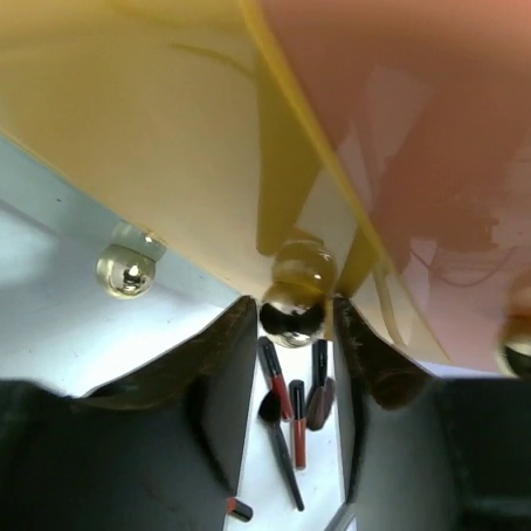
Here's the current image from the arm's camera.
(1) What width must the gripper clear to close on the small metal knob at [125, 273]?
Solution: Probably around 2.2 cm.
